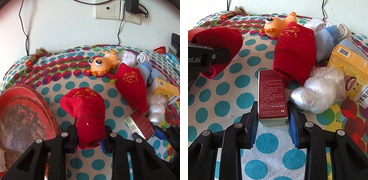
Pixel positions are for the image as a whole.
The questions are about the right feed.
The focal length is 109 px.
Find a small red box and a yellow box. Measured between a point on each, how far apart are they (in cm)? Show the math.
Small red box: pixel (271, 96), depth ≈ 10.5 cm
Yellow box: pixel (359, 73), depth ≈ 9.5 cm
Difference across the image ≈ 10.3 cm
Depth difference = 10.5 - 9.5 = 1.0 cm
Straight-line distance = √(difference across the image² + depth difference²) = √(10.3² + 1.0²) = 10.3 cm
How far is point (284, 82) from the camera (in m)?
0.122
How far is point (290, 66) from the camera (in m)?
0.121
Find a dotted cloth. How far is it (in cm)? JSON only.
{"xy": [230, 91], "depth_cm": 14.7}
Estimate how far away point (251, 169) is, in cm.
8.2
